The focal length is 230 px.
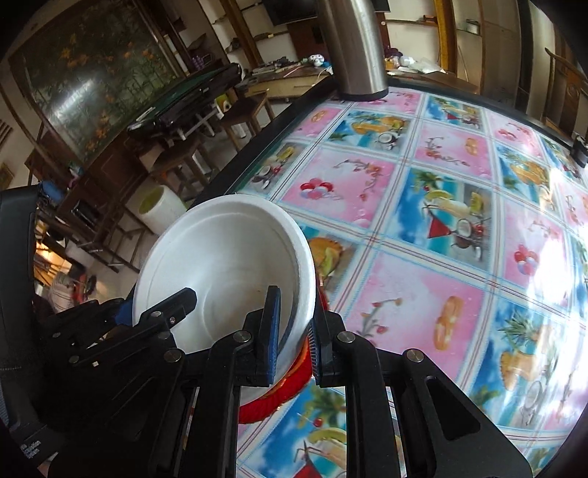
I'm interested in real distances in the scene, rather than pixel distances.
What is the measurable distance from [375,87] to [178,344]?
0.54 meters

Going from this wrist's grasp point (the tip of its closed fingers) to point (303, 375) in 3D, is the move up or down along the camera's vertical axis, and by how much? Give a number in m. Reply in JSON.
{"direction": "down", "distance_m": 0.062}

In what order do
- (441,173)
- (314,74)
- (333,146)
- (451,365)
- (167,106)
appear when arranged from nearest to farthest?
(451,365) → (441,173) → (333,146) → (167,106) → (314,74)

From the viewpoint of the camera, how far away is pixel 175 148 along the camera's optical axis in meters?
1.34

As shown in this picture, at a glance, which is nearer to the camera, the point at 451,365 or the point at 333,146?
the point at 451,365

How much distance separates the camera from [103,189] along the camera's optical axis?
6.262ft

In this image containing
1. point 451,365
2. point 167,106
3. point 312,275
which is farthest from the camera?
point 167,106

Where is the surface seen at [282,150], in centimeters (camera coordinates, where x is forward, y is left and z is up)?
(37.0, 1.5, 15.4)

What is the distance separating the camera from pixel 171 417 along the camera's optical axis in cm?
4.4

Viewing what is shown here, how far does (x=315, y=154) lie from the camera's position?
1.127 feet

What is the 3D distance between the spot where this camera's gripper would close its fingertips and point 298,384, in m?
0.07

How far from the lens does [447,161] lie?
0.853 feet

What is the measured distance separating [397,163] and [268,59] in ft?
9.35

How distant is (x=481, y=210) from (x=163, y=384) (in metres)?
0.32

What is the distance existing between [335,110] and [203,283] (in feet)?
1.37

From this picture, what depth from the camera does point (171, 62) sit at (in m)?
2.04

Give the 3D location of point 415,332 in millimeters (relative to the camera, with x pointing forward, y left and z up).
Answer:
(173, -114, -84)

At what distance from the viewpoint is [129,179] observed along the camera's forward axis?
2.20 meters

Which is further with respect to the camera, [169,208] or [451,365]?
[169,208]

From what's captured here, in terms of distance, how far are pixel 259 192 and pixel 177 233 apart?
0.18m

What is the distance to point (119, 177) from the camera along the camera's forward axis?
2.07 m

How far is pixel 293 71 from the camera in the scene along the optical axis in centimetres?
190.0

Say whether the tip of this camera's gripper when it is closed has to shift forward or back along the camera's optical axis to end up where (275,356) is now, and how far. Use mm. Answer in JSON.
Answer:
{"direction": "back", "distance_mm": 50}

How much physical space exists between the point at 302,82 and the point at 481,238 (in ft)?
7.50

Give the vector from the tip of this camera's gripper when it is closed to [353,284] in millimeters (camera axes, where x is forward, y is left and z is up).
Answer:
(90, -61, -7)

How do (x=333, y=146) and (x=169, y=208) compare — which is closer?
(x=333, y=146)

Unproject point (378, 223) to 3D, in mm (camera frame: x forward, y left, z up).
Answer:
(246, -100, 19)
